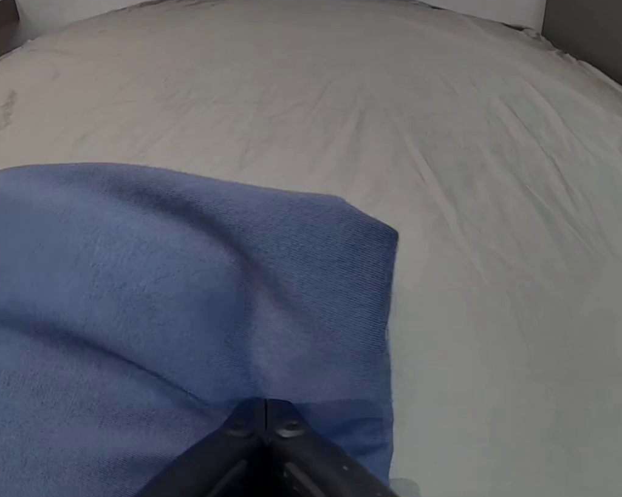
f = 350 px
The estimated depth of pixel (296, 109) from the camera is 284 millimeters.
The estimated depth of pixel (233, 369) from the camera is 116 millimeters.
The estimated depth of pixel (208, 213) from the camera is 128 millimeters.
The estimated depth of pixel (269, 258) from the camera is 124 millimeters.
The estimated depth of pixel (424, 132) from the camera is 268 millimeters.
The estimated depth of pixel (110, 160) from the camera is 226 millimeters.
